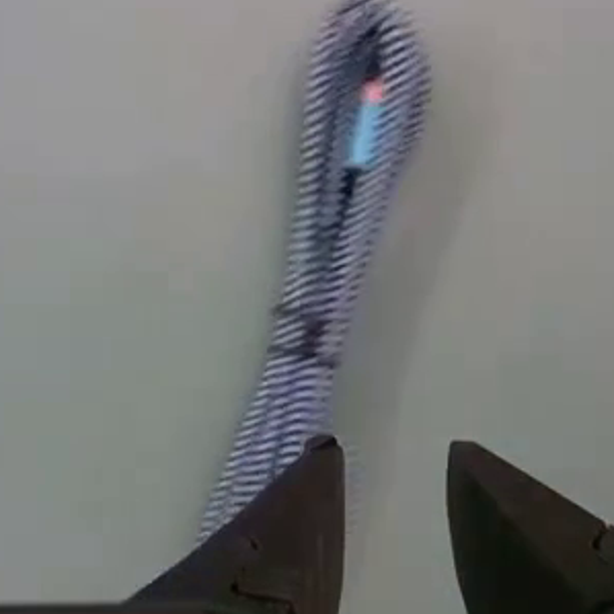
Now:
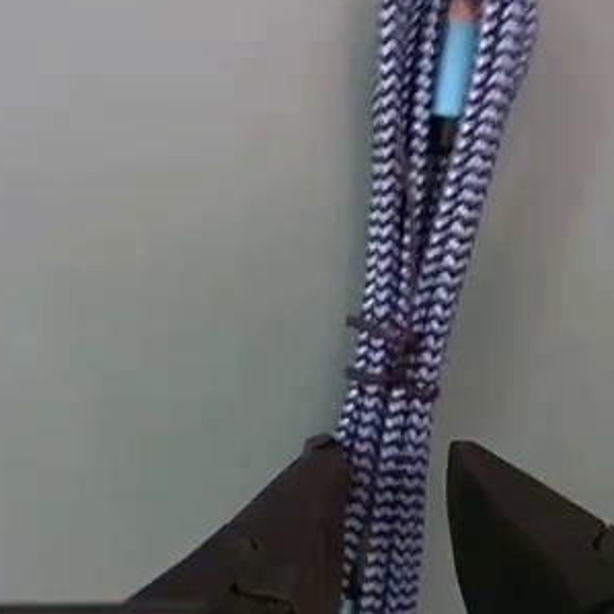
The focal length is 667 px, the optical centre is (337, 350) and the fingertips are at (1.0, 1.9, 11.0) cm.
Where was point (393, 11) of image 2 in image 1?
[320, 91]
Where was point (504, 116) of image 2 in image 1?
[399, 166]
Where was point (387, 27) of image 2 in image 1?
[315, 103]
